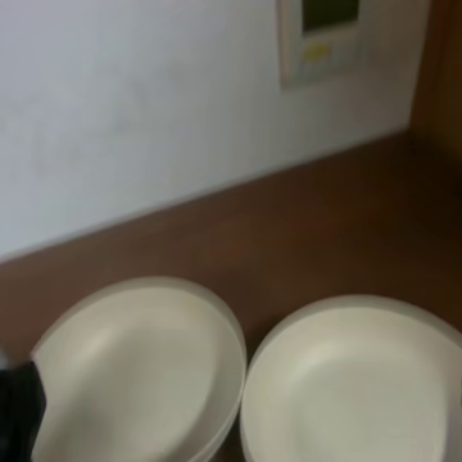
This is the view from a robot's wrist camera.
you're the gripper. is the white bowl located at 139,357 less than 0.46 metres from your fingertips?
Yes.

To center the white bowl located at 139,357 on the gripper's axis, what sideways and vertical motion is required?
Left by 0.109 metres, down by 0.228 metres.

